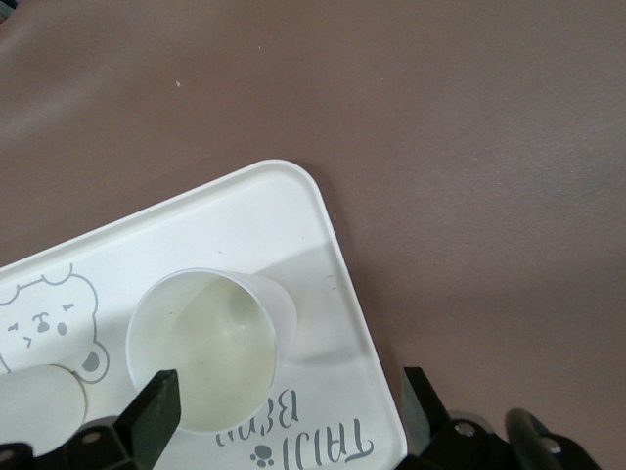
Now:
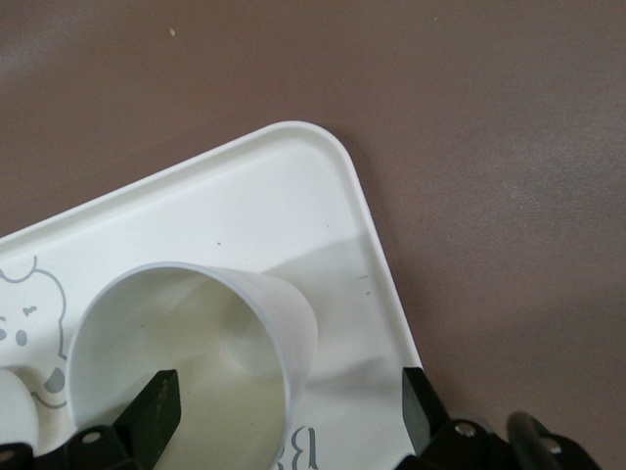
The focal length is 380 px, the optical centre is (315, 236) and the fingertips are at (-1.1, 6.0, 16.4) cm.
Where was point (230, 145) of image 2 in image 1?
[226, 177]
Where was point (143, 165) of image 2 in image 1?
[159, 190]
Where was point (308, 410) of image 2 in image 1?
[290, 377]
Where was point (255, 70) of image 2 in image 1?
[244, 116]
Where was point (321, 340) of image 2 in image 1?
[299, 324]
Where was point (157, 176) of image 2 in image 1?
[171, 201]
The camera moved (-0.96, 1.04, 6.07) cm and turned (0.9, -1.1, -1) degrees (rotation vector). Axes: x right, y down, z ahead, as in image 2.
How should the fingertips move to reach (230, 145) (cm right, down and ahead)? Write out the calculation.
In image 1: (226, 177)
Lens distortion: small
Corrected for the turn = (226, 177) rotated by (-0.9, 1.1, 1) degrees = (235, 182)
Disparity in y = 182 - 145 = 37 px
Pixels from centre = 182 - 236 = -54 px
Depth = (focal length * move down - pixels from centre * move ahead) / disparity = (380 * 1.04 - (-54) * 6.07) / 37 = (395.2 - (-327.78)) / 37 = 722.98 / 37 = 19.5 cm
Right of the camera = (x - centre x) * depth / focal length = (230 - 315) * 19.5 / 380 = -4.4 cm
Down from the camera = (y - centre y) * depth / focal length = (145 - 236) * 19.5 / 380 = -4.7 cm
Offset = (right, down, depth) - fingertips = (-4.4, -4.7, 19.5) - (-1.1, 6.0, 16.4) = (-3.3, -10.7, 3.1) cm
Would the fingertips close on that exact spot? no
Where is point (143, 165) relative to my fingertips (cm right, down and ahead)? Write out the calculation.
In image 1: (159, 190)
Lens distortion: small
Corrected for the turn = (159, 190) rotated by (-0.9, 1.1, 1) degrees = (168, 194)
Disparity in y = 194 - 165 = 29 px
Pixels from centre = 194 - 236 = -42 px
Depth = (focal length * move down - pixels from centre * move ahead) / disparity = (380 * 1.04 - (-42) * 6.07) / 29 = (395.2 - (-254.94)) / 29 = 650.14 / 29 = 22.4 cm
Right of the camera = (x - centre x) * depth / focal length = (143 - 315) * 22.4 / 380 = -10.1 cm
Down from the camera = (y - centre y) * depth / focal length = (165 - 236) * 22.4 / 380 = -4.2 cm
Offset = (right, down, depth) - fingertips = (-10.1, -4.2, 22.4) - (-1.1, 6.0, 16.4) = (-9.0, -10.2, 6.0) cm
Would the fingertips close on that exact spot? no
